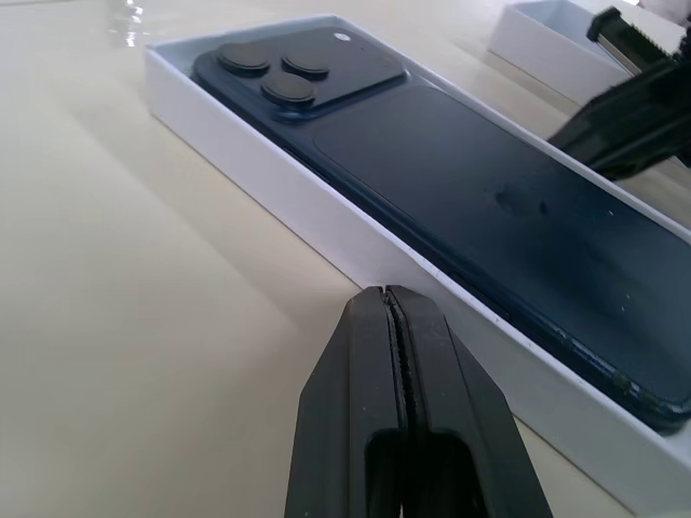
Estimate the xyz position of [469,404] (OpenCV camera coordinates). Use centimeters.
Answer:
(1.8, 2.0, 6.0)

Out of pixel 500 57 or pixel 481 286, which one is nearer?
pixel 481 286

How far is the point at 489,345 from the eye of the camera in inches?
3.48

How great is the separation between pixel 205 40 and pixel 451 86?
89mm

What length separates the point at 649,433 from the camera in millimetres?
80

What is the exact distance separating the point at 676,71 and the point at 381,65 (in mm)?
96

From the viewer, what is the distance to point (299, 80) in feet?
0.407

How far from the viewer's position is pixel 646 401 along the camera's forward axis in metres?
0.083

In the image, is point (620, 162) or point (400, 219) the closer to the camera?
point (400, 219)

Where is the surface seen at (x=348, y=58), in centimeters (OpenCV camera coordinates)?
(0.2, -7.1, 14.8)

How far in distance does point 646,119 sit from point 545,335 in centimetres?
10.3

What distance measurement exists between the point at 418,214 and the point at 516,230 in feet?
0.096

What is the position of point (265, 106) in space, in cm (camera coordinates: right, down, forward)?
(-2.1, -4.3, 11.7)

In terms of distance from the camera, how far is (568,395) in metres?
0.084

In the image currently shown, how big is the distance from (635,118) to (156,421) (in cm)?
17.0

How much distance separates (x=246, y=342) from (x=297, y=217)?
3.5 cm

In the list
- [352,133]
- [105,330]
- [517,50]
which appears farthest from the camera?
[517,50]

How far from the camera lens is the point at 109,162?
0.118m

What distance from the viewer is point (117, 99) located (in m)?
0.135

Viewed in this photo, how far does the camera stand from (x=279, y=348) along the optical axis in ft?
0.312

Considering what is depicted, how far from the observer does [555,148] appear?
0.151m

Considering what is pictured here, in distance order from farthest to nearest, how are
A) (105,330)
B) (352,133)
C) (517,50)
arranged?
(517,50) → (352,133) → (105,330)
